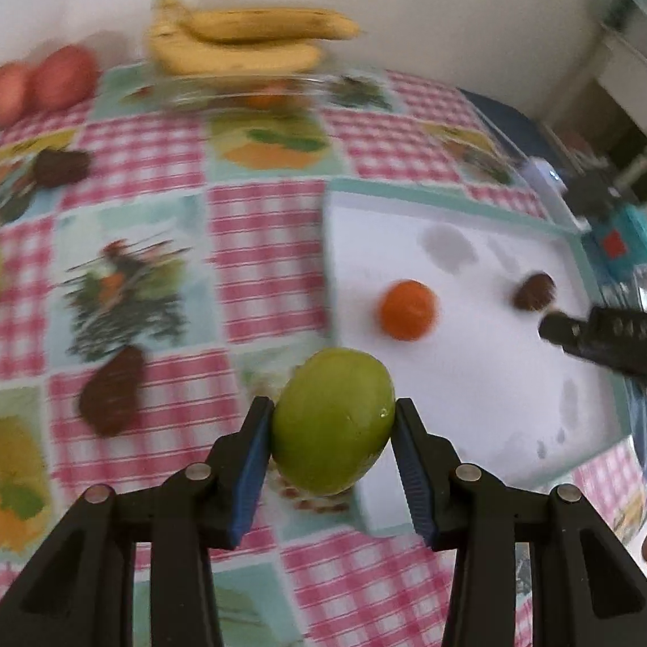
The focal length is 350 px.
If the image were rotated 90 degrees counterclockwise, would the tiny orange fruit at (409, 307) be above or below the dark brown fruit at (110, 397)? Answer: above
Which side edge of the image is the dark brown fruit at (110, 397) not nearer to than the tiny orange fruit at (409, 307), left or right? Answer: right
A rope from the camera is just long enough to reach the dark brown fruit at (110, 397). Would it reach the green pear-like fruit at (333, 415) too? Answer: yes
